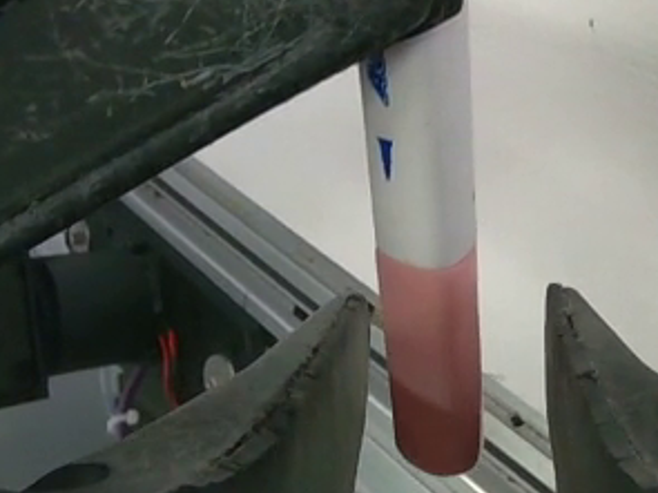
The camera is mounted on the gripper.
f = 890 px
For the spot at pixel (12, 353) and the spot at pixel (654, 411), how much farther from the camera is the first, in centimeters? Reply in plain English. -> The spot at pixel (12, 353) is 33.5 cm farther back.
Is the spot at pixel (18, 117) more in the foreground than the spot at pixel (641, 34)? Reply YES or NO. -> YES.
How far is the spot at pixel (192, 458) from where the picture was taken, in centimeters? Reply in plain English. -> Estimated at 8.4 cm.
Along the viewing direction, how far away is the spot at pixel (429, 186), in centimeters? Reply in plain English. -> 10.1 cm, roughly.
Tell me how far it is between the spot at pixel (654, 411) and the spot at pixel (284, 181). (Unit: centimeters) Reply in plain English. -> 33.6 cm
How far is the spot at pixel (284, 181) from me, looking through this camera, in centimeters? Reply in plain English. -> It's about 41.7 cm away.
